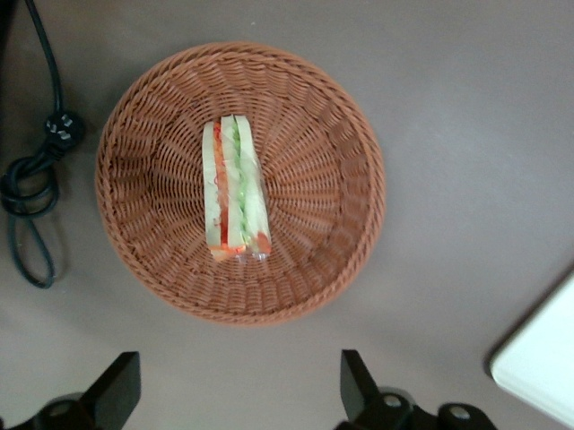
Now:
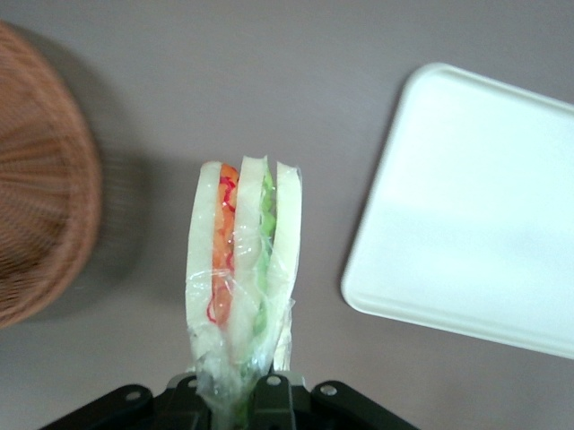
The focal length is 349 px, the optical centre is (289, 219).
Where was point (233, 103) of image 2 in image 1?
[475, 202]
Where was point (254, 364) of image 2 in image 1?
moved
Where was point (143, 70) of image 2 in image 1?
[419, 158]
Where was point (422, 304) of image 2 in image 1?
[549, 393]
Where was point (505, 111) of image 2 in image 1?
out of view
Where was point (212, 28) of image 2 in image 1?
[485, 143]
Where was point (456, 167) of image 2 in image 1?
out of view
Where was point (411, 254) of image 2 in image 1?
[557, 354]
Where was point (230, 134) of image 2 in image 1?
[461, 224]
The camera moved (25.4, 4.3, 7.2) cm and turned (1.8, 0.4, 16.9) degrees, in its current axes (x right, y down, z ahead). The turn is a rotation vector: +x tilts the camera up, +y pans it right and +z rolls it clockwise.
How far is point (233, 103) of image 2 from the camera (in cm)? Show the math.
In image 1: (475, 202)
Lens distortion: small
Without the rotation = (475, 202) rotated by (-1.8, -0.4, -16.9) degrees = (460, 160)
Disparity in x = 460 - 233 = 227 px
Pixels from centre = 460 - 289 = 171 px
Depth = (focal length * move right - pixels from centre * move ahead) / disparity = (349 * 25.4 - 171 * 7.2) / 227 = (8864.6 - 1231.2) / 227 = 7633.4 / 227 = 33.6 cm
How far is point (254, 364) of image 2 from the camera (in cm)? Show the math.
In image 1: it moved, so can't triangulate
Estimated depth: about 11.7 cm
